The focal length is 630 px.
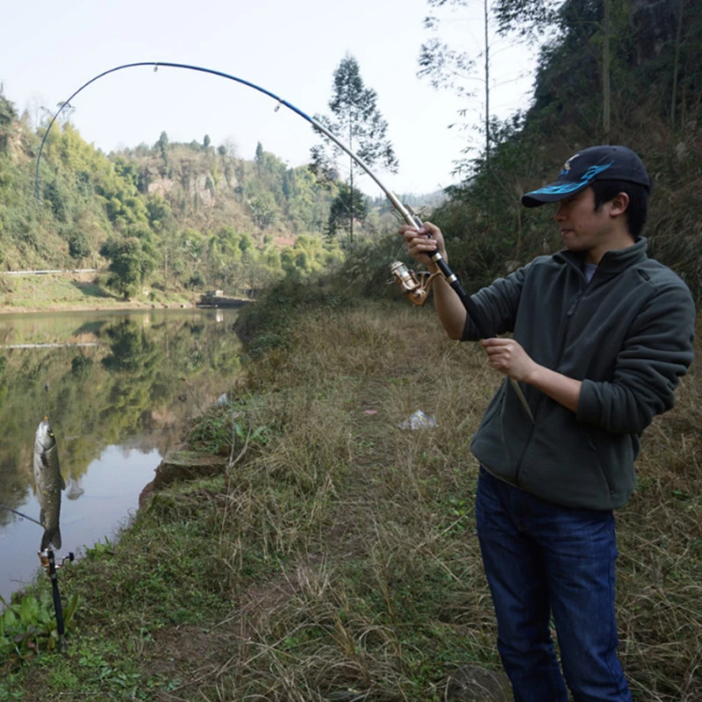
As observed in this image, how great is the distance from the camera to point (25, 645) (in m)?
2.58

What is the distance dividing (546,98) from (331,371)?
46.9ft

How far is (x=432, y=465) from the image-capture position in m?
4.00

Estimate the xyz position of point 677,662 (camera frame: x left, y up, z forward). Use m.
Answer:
(-1.01, -0.97, 1.95)

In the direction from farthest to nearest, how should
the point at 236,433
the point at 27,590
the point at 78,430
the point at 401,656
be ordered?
the point at 78,430 → the point at 236,433 → the point at 27,590 → the point at 401,656

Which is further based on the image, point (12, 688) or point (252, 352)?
point (252, 352)

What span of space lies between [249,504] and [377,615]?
136 centimetres

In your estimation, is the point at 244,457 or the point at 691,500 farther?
the point at 244,457

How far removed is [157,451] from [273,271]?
43.9m

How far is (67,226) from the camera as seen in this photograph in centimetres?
4341

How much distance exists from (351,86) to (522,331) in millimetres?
20600

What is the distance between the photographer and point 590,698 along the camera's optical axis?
4.33 feet

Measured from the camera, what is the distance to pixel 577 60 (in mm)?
16656

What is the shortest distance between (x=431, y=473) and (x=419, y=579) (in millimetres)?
1240

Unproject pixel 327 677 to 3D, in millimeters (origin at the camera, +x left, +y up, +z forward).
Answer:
(79, -1113, 2143)

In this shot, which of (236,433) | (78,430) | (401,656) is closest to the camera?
(401,656)

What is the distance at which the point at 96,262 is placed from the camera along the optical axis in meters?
44.9

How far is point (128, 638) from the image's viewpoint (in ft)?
8.61

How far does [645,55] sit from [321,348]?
1213 cm

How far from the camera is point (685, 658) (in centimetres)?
195

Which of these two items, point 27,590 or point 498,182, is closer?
point 27,590

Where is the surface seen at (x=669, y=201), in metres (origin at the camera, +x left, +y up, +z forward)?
(-3.67, 1.72, 7.25)

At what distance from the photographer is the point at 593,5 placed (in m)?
13.2
